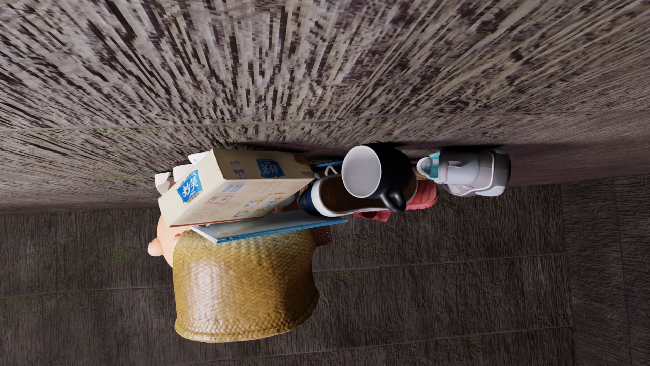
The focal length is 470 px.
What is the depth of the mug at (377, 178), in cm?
77.1
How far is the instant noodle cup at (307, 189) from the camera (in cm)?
107.1
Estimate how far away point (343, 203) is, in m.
0.906
